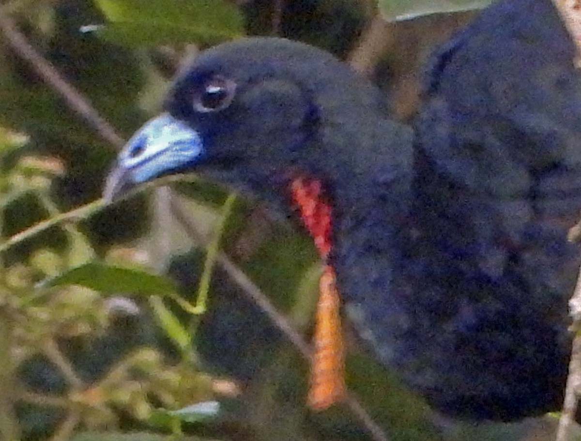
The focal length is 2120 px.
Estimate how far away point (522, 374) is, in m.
0.67
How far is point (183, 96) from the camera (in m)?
0.68
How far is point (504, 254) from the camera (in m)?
0.65
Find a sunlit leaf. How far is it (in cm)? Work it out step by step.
Location: (114, 280)
Edges: (44, 282), (175, 287)
Size in pixels = sqrt((175 - 44)**2 + (287 - 282)**2) = 131 px
Real size ~ 4.1 cm
Distance from the camera = focal length * real size / size in pixels = 2120 * 4.1 / 131 = 66.4 cm
